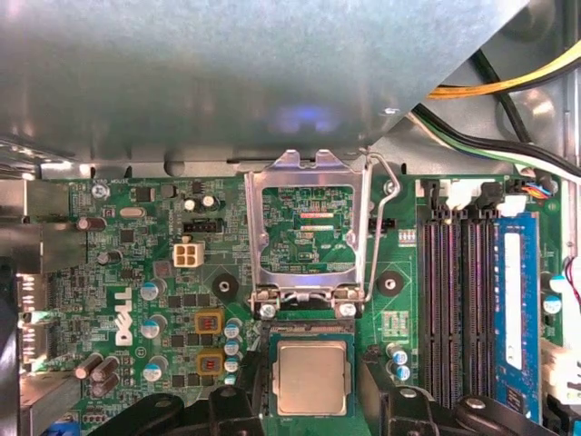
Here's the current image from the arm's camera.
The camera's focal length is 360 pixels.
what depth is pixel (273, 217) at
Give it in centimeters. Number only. 16.3
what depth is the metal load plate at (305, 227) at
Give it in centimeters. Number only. 16.3
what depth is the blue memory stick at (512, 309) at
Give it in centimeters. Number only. 14.4
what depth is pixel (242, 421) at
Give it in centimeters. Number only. 8.9
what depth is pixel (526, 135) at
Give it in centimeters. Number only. 17.0
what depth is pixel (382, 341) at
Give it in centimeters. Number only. 16.3
